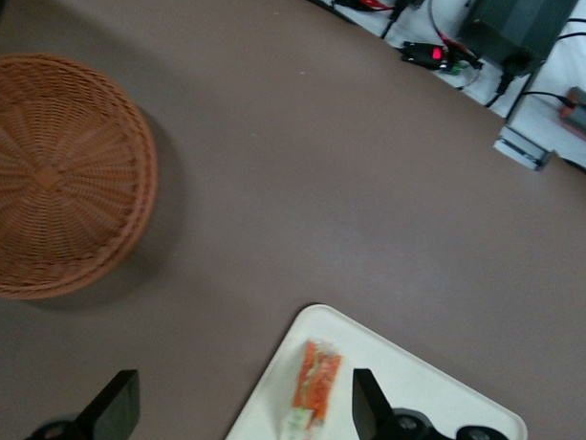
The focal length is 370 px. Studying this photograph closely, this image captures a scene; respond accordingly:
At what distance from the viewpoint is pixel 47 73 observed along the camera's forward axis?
0.457 m

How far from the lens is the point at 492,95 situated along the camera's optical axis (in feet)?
1.800

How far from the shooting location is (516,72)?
1.713ft

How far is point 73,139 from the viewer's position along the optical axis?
1.569ft

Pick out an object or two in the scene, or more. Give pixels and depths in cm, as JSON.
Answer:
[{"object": "sandwich", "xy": [314, 378], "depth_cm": 47.6}, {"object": "reddish-brown wicker basket", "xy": [57, 173], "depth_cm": 47.6}, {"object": "cream tray", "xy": [411, 378], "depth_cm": 51.5}]

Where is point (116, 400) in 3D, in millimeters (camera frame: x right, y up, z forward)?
(-65, -66, 134)

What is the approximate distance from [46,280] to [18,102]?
0.233 meters

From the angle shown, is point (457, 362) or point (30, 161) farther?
point (457, 362)

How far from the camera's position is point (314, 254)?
0.517 m

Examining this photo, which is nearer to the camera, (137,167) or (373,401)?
(373,401)

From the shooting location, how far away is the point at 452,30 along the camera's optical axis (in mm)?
549

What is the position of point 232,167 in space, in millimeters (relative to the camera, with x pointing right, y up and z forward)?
(-83, 72, 515)

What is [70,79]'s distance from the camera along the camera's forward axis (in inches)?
18.15

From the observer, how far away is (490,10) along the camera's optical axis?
0.493m

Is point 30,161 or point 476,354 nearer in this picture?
point 30,161

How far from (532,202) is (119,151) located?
58.9cm

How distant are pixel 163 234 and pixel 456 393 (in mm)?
467

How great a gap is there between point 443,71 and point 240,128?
30.8 centimetres
